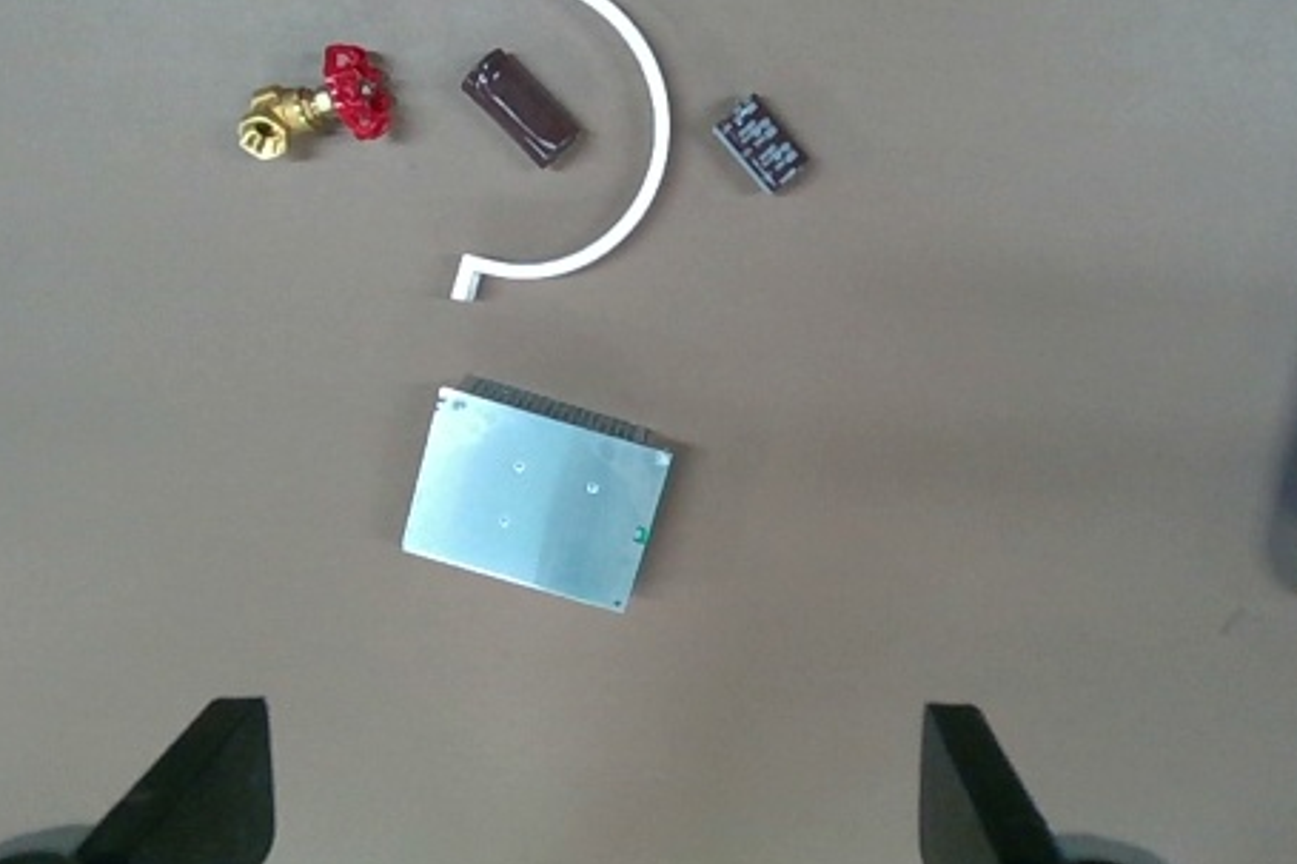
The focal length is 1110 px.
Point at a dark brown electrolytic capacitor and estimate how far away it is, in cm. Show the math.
Location: (500, 84)
Edge pixels: (478, 63), (564, 150)
Apparent span = √((564 - 478)² + (150 - 63)²) = 122 px
Physical span ≈ 6.4 cm
Distance = focal length × physical span / apparent span = 1110 × 6.4 / 122 = 58.2 cm
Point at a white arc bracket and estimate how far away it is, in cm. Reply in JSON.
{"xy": [474, 269], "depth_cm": 59.3}
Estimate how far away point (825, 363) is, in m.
0.622
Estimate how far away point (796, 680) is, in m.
0.662
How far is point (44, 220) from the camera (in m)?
0.621
